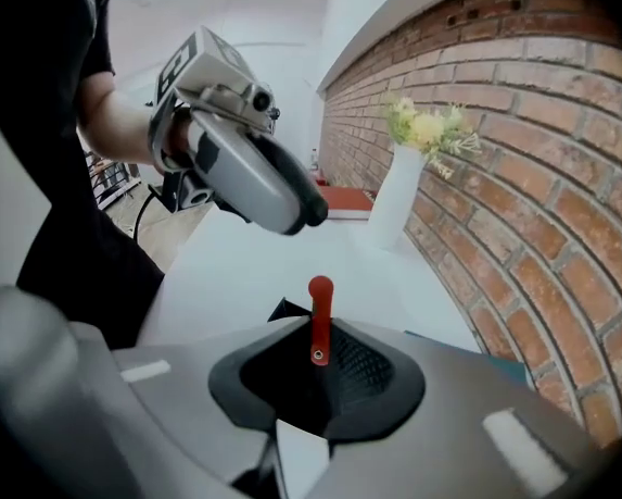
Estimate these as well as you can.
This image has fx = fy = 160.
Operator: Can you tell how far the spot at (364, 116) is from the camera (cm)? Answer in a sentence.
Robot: Measured from the camera, the spot at (364, 116) is 69.0 cm away.
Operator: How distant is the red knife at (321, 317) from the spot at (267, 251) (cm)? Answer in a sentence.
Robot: A straight line from the spot at (267, 251) to the red knife at (321, 317) would be 26.3 cm long.
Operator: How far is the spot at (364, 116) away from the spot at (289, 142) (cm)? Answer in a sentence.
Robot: The straight-line distance between the spot at (364, 116) and the spot at (289, 142) is 206.0 cm.
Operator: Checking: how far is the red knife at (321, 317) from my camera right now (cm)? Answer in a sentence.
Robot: The distance between the lens and the red knife at (321, 317) is 10.6 cm.
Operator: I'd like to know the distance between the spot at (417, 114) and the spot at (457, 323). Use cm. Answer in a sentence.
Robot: The 3D distance between the spot at (417, 114) and the spot at (457, 323) comes to 41.2 cm.
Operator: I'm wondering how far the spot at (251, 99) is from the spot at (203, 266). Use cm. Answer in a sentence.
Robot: The Euclidean distance from the spot at (203, 266) to the spot at (251, 99) measures 29.5 cm.
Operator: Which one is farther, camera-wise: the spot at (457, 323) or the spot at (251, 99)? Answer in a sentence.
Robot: Between the spot at (457, 323) and the spot at (251, 99), the more distant from the lens is the spot at (457, 323).
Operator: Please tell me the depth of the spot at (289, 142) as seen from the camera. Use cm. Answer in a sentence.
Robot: Looking through the camera, the spot at (289, 142) is about 235.6 cm away.
